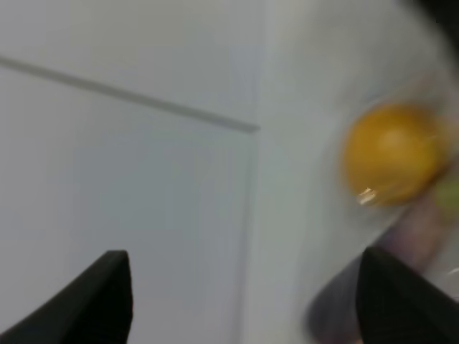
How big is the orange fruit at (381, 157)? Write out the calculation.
Actual size ≈ 7.8 cm
Edge pixels: (344, 173), (441, 134)
Size in the image = √((441 − 344)² + (173 − 134)²) = 105 px
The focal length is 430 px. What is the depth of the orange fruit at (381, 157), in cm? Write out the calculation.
Depth = focal length × actual size / size in the image = 430 × 7.8 / 105 = 31.9 cm
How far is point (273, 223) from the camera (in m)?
0.552
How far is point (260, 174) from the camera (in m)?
0.612
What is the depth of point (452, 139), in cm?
30.5
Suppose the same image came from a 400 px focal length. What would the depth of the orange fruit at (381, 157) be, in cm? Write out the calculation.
Depth = focal length × actual size / size in the image = 400 × 7.8 / 105 = 29.7 cm
